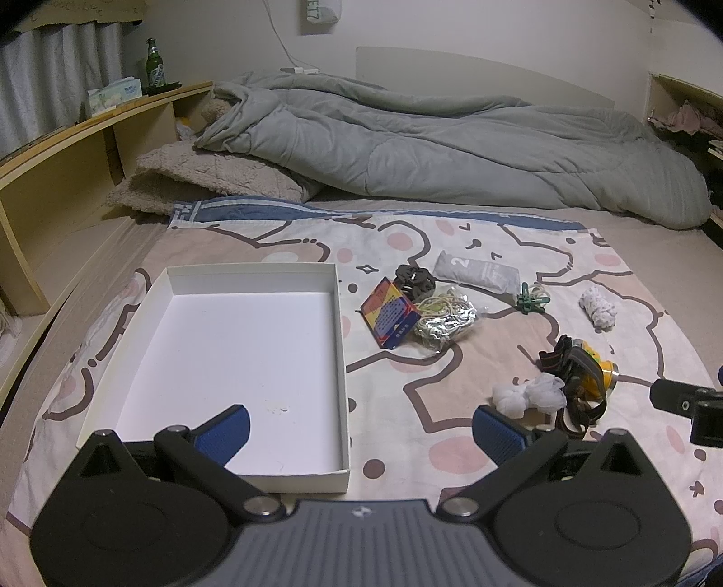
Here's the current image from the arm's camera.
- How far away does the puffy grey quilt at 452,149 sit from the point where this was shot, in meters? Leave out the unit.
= 0.765
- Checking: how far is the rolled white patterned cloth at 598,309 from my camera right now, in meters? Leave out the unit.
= 0.439
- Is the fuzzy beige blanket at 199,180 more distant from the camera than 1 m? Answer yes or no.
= no
